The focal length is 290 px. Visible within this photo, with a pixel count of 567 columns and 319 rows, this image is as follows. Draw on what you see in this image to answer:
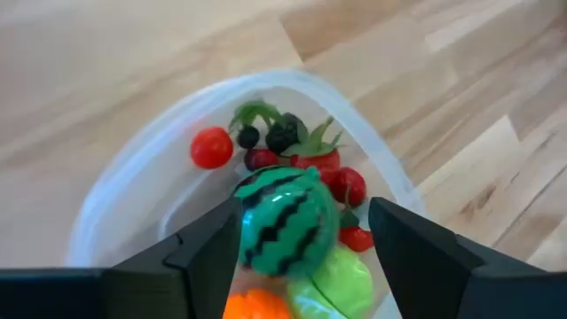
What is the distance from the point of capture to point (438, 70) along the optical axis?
0.818ft

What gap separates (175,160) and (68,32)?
9.3 centimetres

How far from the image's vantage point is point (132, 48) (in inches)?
6.82

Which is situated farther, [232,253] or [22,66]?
[22,66]

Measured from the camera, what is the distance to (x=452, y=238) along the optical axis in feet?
0.236

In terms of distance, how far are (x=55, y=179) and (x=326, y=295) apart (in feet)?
0.523

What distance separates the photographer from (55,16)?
0.530 ft

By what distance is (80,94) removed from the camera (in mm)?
163

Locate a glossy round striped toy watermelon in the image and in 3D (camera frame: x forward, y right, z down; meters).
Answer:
(285, 221), at (0.119, 0.001, 0.026)

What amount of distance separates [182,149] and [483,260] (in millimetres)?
159

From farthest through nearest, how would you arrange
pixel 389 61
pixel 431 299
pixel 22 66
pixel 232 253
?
1. pixel 389 61
2. pixel 22 66
3. pixel 232 253
4. pixel 431 299

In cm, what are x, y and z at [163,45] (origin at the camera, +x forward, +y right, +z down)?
(17.9, -7.5, -7.1)

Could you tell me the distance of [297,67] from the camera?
0.207 meters

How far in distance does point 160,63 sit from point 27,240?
0.398 feet

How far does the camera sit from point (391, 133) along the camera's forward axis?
0.229 meters

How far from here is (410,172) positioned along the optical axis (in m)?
0.232

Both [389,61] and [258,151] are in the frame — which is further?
[389,61]

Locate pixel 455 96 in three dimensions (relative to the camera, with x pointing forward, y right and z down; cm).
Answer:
(25.4, 15.4, -5.7)
